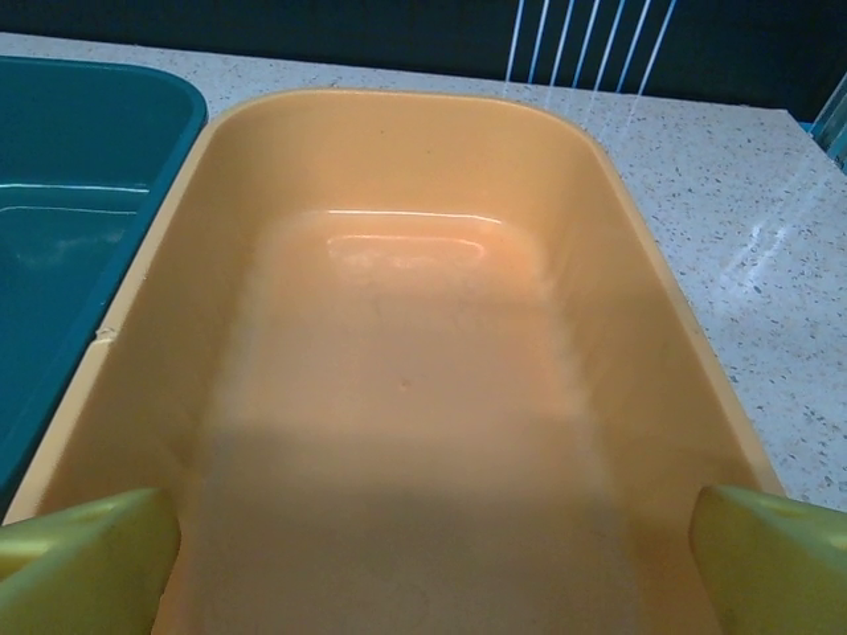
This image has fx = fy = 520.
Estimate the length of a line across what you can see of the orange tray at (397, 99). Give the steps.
Actual span ~ 16.2 cm
Opposite edges: (82, 361), (716, 361)
Apparent span = 716 - 82 = 634 px
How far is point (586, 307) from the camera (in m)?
0.208
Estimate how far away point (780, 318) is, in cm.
24.9
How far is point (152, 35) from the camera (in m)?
0.408
